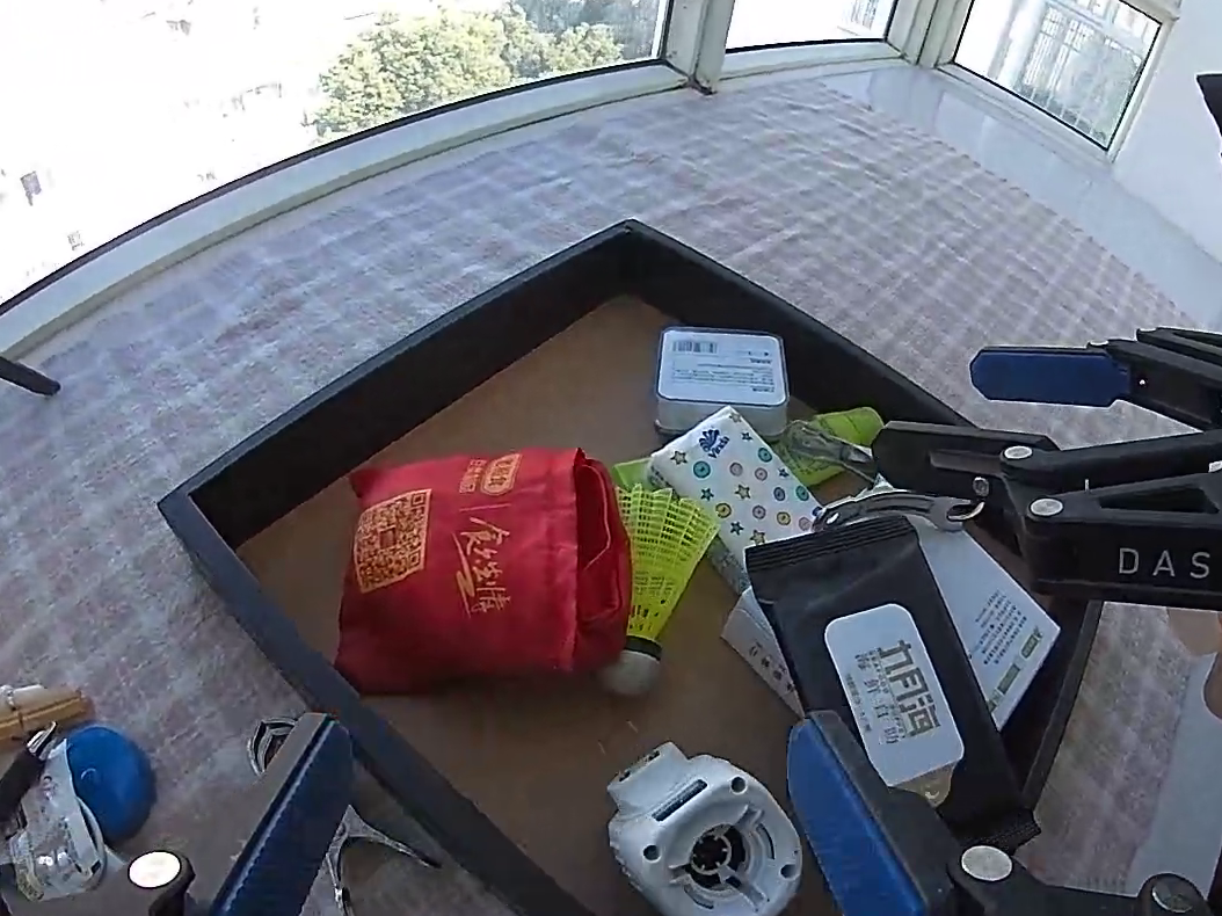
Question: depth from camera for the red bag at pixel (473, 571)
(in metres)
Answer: About 0.252 m.

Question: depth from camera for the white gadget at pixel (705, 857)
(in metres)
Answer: About 0.221 m.

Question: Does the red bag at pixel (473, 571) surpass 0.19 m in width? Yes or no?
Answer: No.

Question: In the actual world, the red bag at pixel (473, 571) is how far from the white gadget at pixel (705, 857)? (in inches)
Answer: About 5.1 in.

